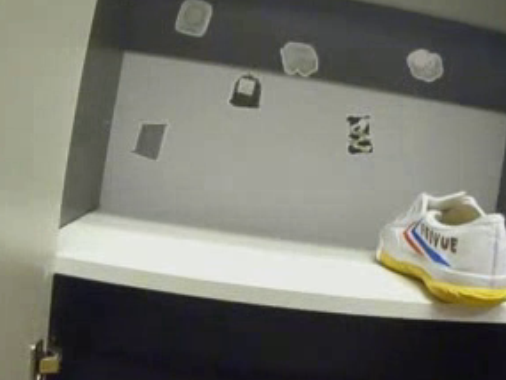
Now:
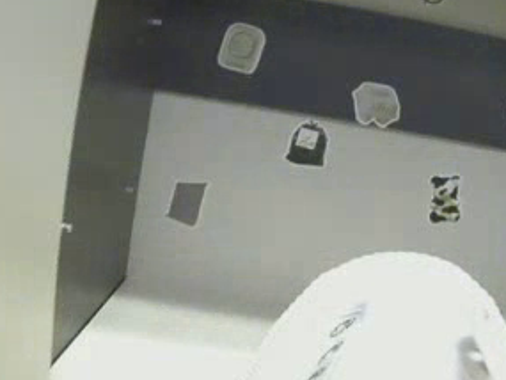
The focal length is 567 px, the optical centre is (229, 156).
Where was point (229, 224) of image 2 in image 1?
[184, 157]
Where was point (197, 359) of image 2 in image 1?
[165, 242]
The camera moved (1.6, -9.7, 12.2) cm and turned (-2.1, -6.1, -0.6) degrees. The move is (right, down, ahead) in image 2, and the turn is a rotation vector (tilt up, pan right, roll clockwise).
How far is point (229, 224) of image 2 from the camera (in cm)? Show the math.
In image 1: (184, 157)
Lens distortion: too large to triangulate
Depth ≈ 56.8 cm
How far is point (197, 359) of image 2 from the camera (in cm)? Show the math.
In image 1: (165, 242)
Lens distortion: too large to triangulate
Depth ≈ 41.3 cm
